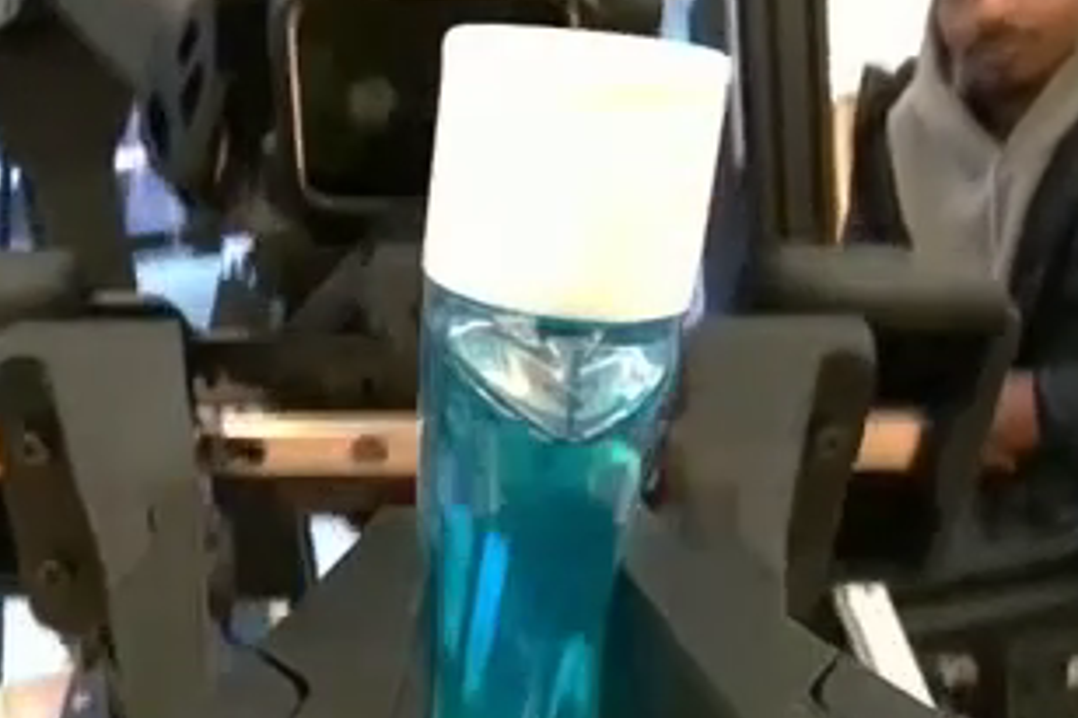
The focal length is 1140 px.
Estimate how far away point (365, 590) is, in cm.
8.6
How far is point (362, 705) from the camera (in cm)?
6.8
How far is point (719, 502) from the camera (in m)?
0.157
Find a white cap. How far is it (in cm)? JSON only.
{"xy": [579, 110], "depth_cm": 8.2}
